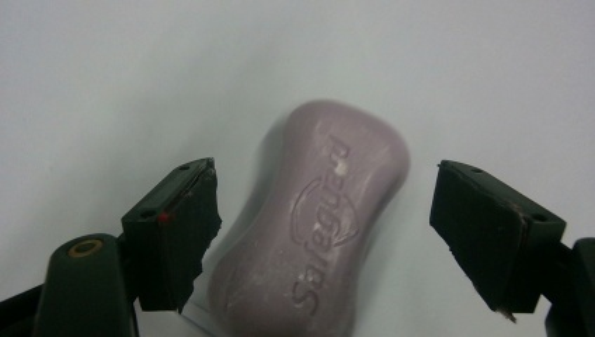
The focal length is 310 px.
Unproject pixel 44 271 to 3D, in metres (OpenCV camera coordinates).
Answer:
(-0.098, 0.040, 0.116)

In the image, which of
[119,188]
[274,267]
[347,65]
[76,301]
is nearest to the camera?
[76,301]

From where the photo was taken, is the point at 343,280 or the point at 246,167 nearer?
the point at 343,280

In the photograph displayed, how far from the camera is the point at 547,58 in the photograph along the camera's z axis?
16.2 centimetres

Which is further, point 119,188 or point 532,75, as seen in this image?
point 532,75

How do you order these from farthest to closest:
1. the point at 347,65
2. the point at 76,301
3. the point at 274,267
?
the point at 347,65 → the point at 274,267 → the point at 76,301

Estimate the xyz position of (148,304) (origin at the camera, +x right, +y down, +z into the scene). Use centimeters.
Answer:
(-3.4, 3.1, 6.9)

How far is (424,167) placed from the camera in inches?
5.50

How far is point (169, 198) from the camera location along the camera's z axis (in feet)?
0.239

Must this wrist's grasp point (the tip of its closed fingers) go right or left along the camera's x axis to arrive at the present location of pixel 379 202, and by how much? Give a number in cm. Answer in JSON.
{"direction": "right", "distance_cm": 1.8}

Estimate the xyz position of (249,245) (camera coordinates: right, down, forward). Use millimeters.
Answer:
(-15, 24, 96)

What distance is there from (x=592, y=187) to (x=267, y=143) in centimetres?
15.6

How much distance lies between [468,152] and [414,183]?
3.2 centimetres

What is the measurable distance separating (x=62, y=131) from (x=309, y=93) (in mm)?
110

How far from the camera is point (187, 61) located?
5.69 inches

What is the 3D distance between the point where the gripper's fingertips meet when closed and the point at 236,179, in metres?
0.040

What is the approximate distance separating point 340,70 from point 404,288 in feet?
0.338

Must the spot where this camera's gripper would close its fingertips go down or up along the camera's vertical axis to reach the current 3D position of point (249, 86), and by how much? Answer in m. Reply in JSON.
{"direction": "up", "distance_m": 0.046}

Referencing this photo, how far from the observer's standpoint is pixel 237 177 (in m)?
0.132

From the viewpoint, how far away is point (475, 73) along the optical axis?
0.509ft

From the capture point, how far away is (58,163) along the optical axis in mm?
128

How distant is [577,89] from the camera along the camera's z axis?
15.9cm

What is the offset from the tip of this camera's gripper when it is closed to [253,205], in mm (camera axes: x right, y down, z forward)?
(-28, 8, 16)

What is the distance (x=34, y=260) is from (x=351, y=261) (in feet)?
0.398

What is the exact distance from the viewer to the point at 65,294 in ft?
0.172

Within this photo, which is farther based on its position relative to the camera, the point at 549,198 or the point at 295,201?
the point at 549,198

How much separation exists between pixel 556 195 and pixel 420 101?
7.7 centimetres
